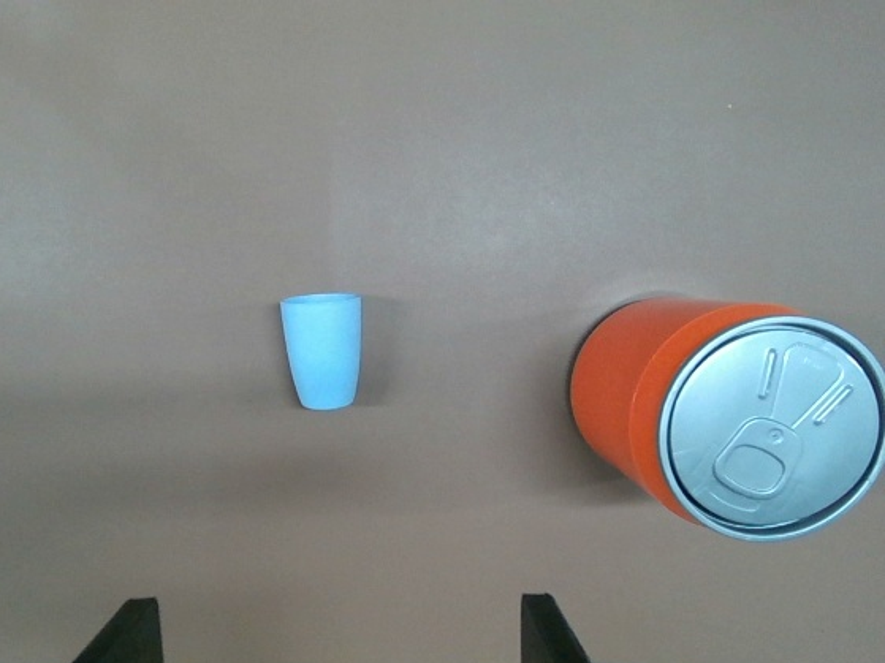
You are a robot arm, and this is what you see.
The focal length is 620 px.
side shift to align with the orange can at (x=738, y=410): right by 0.263 metres
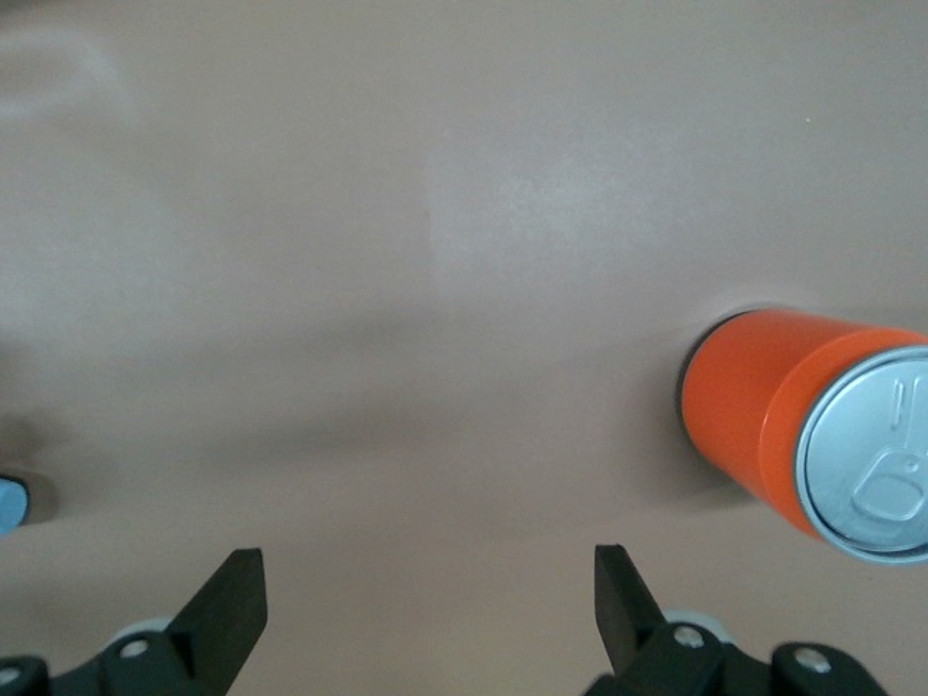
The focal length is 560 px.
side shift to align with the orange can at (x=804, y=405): right by 0.257 metres
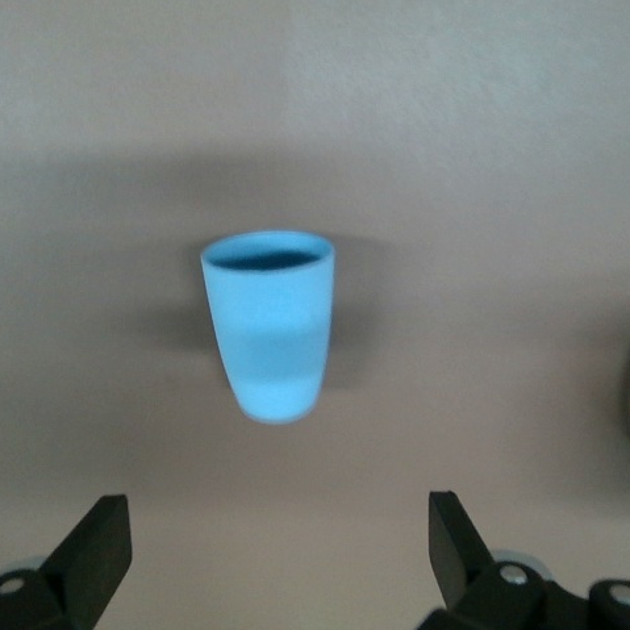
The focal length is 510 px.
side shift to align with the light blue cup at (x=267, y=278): left by 0.013 metres
